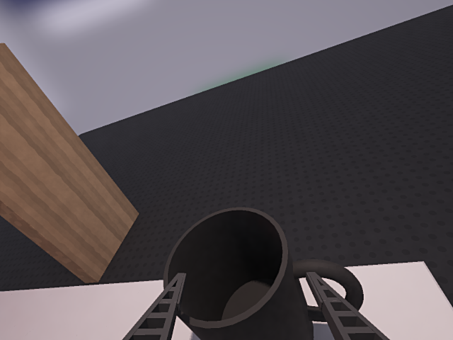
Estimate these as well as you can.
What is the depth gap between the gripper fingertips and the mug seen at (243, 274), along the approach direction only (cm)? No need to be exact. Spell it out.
Eight centimetres
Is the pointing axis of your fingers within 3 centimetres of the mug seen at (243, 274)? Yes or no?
No
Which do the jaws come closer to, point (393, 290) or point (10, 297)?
Point (393, 290)
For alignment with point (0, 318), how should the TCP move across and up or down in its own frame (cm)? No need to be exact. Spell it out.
Left by thirty-two centimetres, down by nineteen centimetres
